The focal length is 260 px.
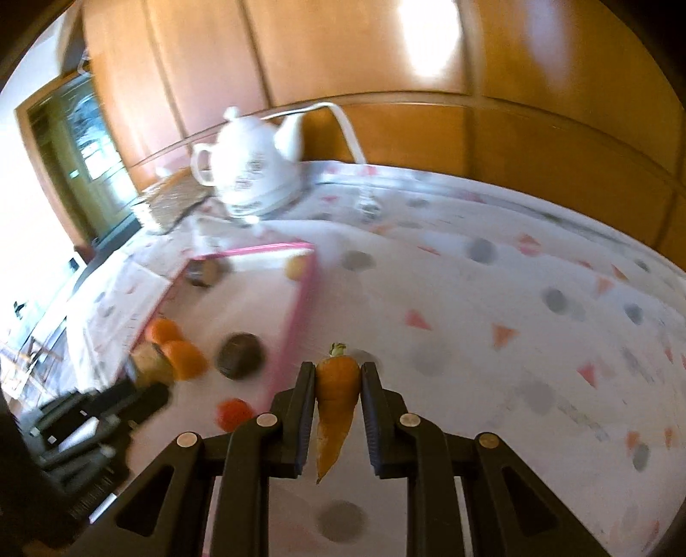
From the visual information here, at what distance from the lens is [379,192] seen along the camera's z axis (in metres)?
0.392

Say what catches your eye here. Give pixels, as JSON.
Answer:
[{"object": "dark-framed glazed door", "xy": [85, 145]}]

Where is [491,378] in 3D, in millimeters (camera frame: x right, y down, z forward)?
(121, 63, 176)

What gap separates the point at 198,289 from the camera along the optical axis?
1.008 ft

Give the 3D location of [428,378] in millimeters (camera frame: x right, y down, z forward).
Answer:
(69, 60, 186)

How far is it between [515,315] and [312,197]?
0.354 meters

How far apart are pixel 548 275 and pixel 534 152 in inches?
7.81

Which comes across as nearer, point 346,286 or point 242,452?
point 242,452

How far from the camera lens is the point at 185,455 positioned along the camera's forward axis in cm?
5.6

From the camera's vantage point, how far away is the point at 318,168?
44.7 centimetres

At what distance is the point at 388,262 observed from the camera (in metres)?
0.267

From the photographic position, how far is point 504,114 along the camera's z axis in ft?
0.806

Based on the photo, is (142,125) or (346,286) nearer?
(346,286)

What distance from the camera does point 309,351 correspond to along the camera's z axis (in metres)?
0.218

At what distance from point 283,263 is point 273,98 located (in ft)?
1.238

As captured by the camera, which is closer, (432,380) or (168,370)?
(168,370)

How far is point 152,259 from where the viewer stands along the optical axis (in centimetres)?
42.8

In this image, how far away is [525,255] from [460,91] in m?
0.250
